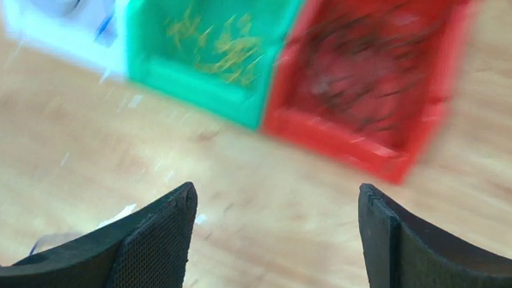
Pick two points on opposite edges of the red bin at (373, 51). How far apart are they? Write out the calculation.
Physical size ~ 12.2 cm
Edge pixels: (293, 28), (455, 78)
Apparent size = sqrt((455 - 293)**2 + (78 - 28)**2) = 170 px
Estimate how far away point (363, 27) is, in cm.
35.7
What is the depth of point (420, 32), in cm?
35.1
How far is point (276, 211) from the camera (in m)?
0.32
